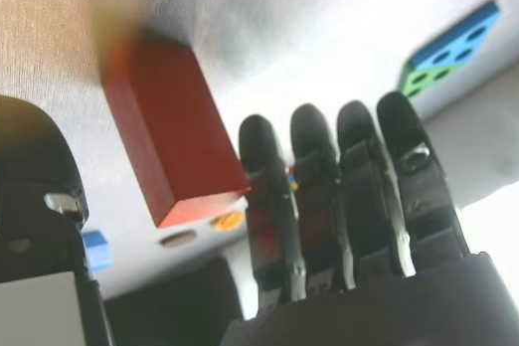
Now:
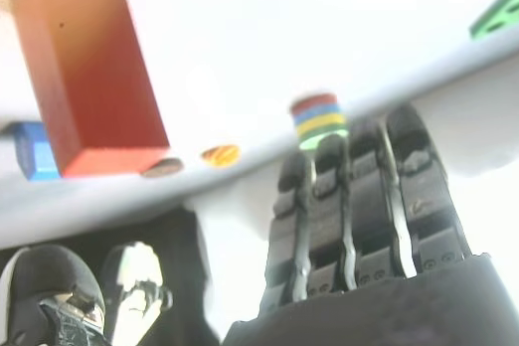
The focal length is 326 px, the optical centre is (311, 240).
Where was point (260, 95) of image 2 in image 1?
hidden
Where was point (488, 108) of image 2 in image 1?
[460, 146]
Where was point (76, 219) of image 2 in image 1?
[129, 281]
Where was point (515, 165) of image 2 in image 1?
[494, 196]
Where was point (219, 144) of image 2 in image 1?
[221, 215]
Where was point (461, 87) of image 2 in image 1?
[433, 130]
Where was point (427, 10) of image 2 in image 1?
[336, 105]
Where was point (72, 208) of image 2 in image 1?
[122, 275]
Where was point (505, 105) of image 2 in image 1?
[475, 141]
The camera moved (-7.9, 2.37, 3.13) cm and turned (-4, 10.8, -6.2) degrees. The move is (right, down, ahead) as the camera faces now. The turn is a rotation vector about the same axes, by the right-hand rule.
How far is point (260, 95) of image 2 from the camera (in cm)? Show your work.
In image 1: hidden, so can't triangulate
Estimated depth ≈ 23.5 cm
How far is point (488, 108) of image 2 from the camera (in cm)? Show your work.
In image 1: (460, 146)
Lens distortion: small
Corrected for the turn = (460, 146) rotated by (4, -10.8, 6.2) degrees = (403, 141)
Parallax in x = 403 - 488 = -85 px
Pixels from centre = 403 - 311 = 92 px
Depth = (focal length * move right - pixels from centre * move ahead) / parallax = (326 * (-7.9) - 92 * 3.13) / (-85) = (-2575.4 - 287.96) / (-85) = -2863.36 / (-85) = 33.7 cm
